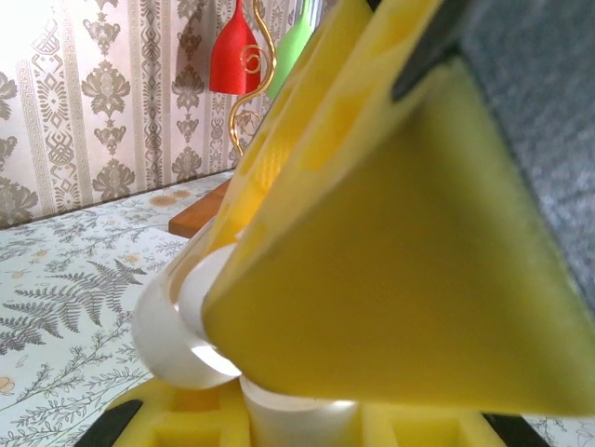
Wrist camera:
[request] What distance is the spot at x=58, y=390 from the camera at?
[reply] Around 268mm
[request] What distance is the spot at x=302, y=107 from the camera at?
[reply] Around 64mm
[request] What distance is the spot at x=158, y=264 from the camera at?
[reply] Around 426mm
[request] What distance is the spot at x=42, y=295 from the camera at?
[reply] Around 351mm
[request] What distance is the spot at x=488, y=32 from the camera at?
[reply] Around 22mm
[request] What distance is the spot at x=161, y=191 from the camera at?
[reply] Around 606mm
